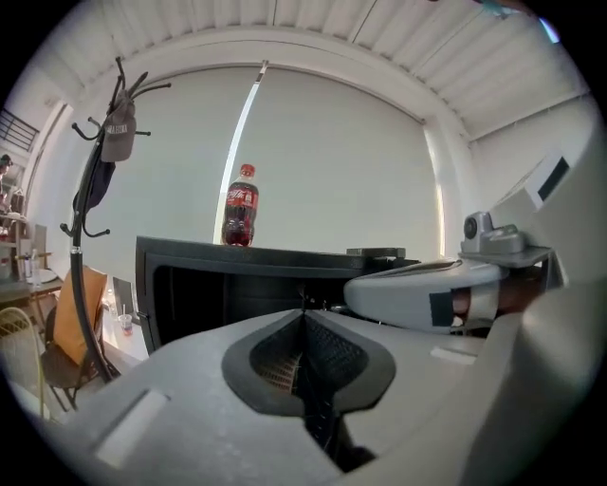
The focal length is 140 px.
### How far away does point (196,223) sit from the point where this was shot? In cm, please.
Approximately 65 centimeters.

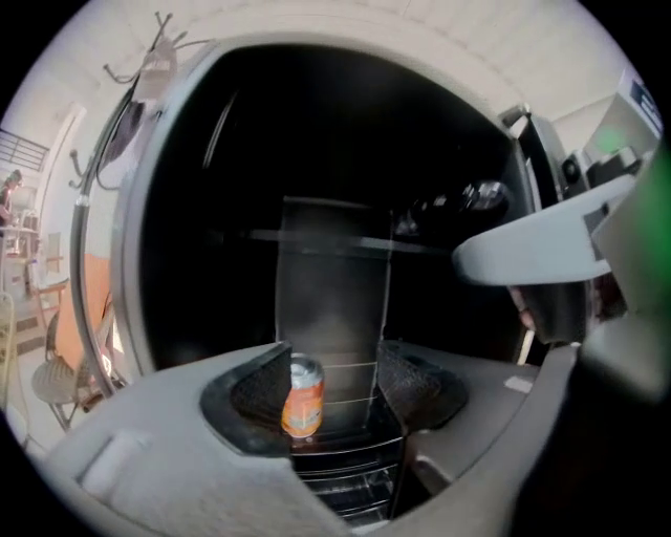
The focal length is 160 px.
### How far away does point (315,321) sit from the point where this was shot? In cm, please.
Approximately 38 centimeters.

